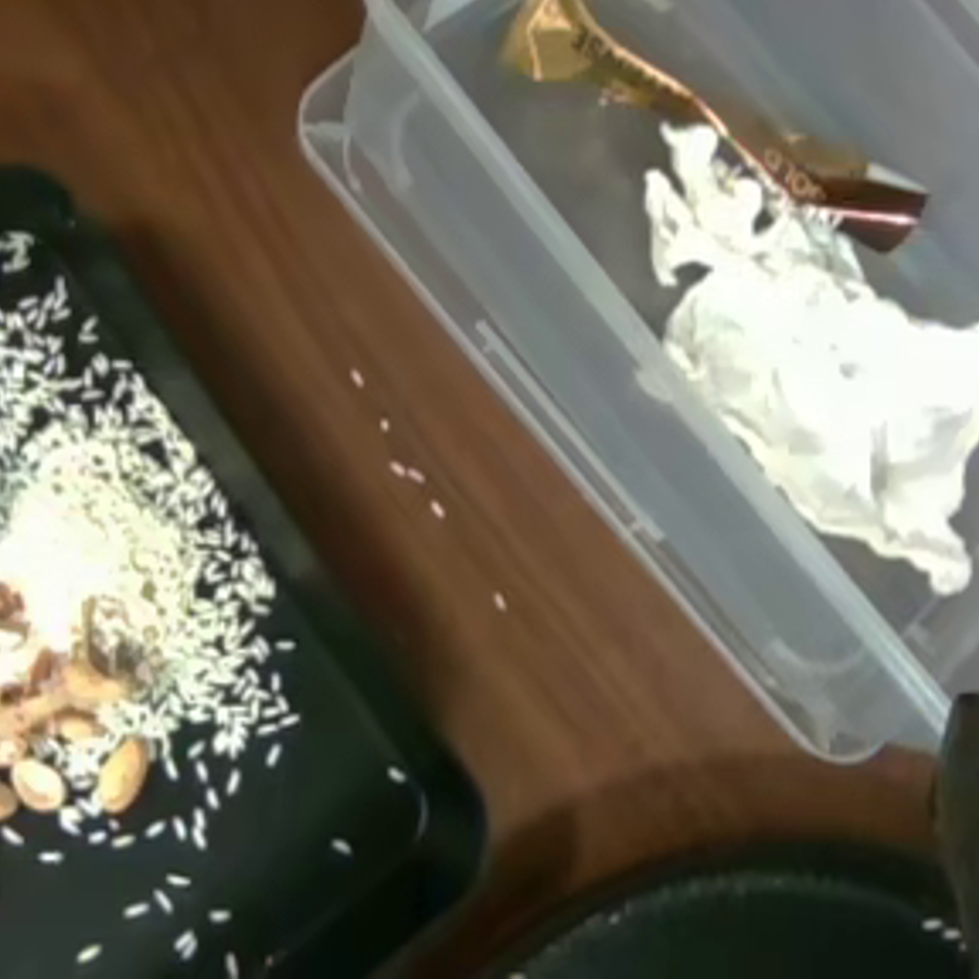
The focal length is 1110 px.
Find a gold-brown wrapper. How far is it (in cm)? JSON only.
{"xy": [562, 49], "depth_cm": 42.5}
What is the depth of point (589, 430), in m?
0.403
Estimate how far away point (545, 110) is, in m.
0.437
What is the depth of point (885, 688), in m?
0.326
